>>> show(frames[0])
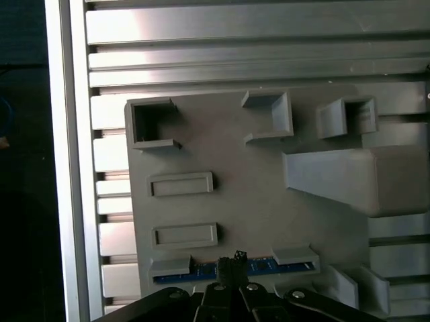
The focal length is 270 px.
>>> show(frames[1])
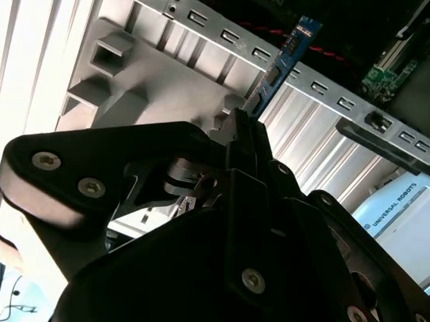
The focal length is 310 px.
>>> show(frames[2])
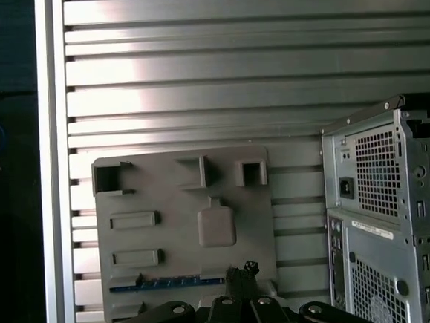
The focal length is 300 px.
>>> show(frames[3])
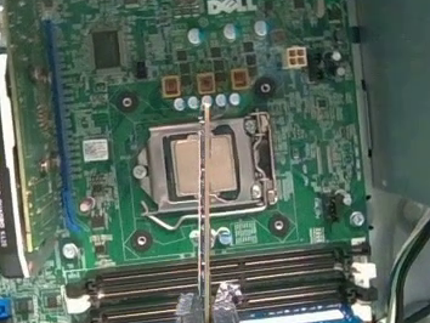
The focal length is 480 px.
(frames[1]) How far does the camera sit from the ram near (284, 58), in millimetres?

approximately 153 mm

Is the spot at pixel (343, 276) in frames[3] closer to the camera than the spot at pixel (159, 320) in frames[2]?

no

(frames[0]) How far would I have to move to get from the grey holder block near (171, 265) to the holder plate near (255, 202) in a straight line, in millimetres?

approximately 93 mm

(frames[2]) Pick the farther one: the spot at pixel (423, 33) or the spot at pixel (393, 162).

the spot at pixel (423, 33)

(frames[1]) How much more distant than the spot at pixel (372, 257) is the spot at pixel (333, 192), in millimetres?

approximately 343 mm

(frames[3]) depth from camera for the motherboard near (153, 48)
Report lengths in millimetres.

approximately 254 mm

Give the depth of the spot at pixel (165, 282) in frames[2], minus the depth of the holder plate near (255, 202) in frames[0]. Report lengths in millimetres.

105 mm

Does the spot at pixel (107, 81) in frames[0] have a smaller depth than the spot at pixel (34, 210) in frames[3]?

no

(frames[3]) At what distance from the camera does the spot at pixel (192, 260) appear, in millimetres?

approximately 266 mm

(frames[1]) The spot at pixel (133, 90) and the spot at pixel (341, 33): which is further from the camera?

the spot at pixel (133, 90)

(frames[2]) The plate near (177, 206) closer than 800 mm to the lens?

yes

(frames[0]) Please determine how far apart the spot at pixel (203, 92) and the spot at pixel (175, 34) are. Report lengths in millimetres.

approximately 61 mm

